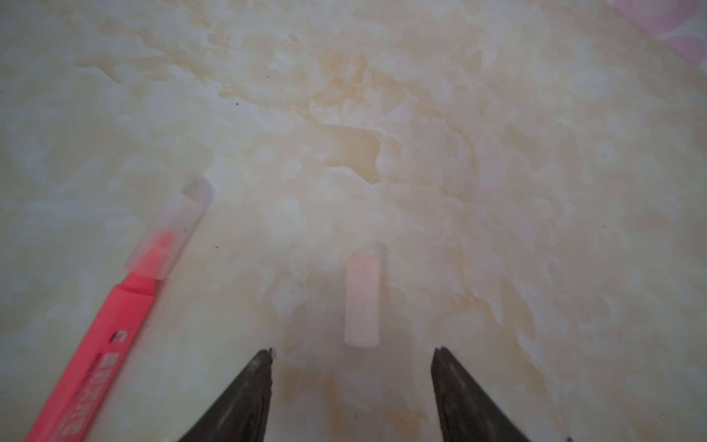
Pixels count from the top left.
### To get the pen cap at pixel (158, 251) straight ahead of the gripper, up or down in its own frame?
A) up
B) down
A) up

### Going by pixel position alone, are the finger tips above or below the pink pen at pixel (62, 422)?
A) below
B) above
B) above

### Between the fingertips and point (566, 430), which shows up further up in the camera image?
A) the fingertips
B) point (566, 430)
A) the fingertips

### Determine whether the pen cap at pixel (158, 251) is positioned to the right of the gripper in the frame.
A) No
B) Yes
A) No

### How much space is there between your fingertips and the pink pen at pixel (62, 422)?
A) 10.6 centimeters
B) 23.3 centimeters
A) 10.6 centimeters

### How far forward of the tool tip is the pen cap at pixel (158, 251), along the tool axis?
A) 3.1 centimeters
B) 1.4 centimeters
A) 3.1 centimeters

